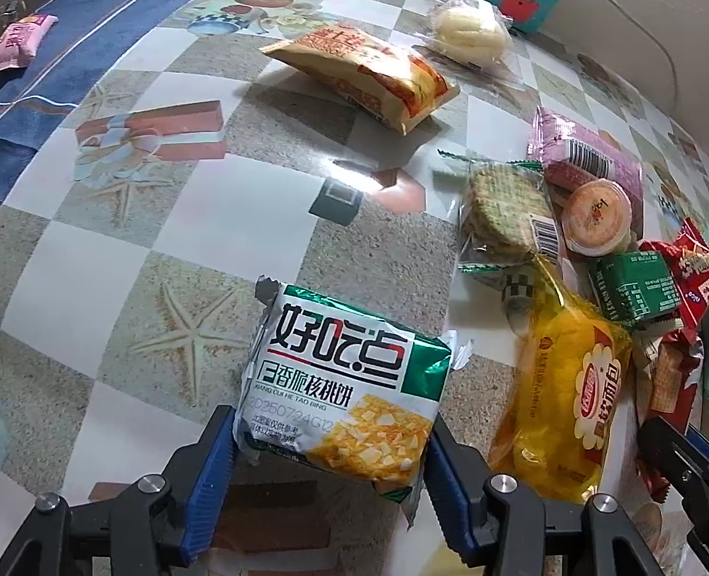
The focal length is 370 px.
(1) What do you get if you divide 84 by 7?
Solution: 12
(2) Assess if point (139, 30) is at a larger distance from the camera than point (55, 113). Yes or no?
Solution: Yes.
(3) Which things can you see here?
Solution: Assorted wrapped snacks, a small round-lidded cup, a small green carton, and gripper fingers
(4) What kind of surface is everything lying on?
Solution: A checkered tablecloth with starfish pictures
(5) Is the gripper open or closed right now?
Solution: The gripper's jaws are open, with a gap between them.
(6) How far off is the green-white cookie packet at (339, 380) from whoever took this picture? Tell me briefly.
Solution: Its depth is about 0.103 m.
